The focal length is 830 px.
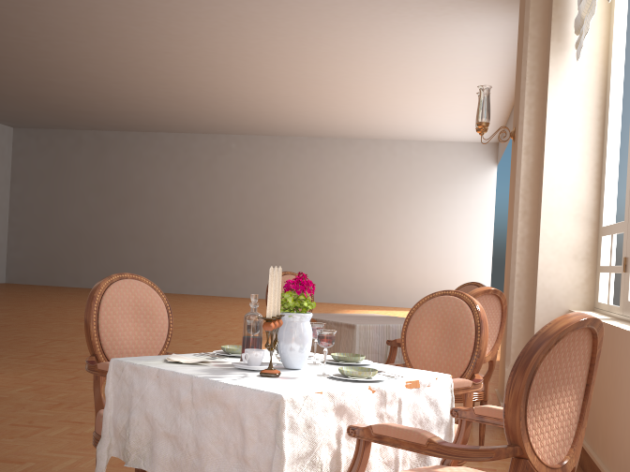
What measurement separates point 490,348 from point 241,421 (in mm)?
2526

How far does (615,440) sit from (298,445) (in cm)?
197

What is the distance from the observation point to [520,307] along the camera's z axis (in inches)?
210

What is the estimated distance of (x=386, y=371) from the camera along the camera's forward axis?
2648 mm

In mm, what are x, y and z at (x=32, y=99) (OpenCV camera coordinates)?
(-5803, -2796, 17226)

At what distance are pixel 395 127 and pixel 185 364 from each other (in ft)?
52.7

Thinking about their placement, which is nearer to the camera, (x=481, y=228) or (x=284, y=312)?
(x=284, y=312)

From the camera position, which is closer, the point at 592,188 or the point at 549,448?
the point at 549,448

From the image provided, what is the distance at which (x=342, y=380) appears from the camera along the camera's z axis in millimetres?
2388

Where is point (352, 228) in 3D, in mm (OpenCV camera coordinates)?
(894, -166, 20041)

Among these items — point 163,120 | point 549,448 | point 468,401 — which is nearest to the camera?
point 549,448

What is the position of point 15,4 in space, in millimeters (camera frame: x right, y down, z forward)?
(-3721, -2880, 10468)

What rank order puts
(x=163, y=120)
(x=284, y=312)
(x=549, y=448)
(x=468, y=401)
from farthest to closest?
(x=163, y=120), (x=468, y=401), (x=284, y=312), (x=549, y=448)

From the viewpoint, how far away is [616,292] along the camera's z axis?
450 centimetres

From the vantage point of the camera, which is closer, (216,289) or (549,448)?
(549,448)

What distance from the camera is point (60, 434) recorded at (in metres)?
4.50

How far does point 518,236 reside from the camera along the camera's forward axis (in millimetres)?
5361

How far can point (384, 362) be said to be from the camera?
185 inches

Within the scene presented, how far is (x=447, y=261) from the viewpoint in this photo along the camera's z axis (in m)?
19.6

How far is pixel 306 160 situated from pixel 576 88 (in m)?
15.3

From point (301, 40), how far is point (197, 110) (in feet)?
20.8

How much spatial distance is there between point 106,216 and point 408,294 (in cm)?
783

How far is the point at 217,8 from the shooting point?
33.4ft
